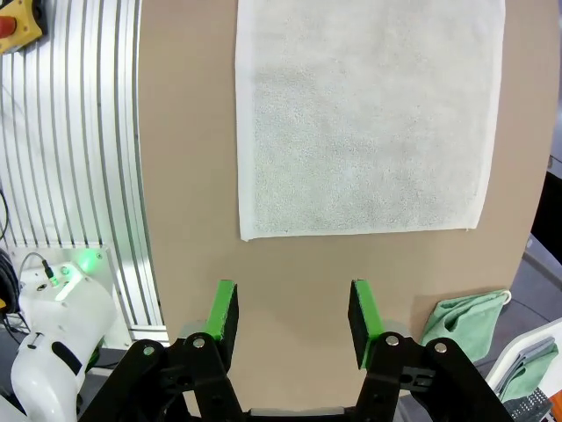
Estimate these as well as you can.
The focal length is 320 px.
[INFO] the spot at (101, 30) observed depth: 360 mm.
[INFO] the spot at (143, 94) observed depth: 288 mm.
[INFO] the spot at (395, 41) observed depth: 300 mm.
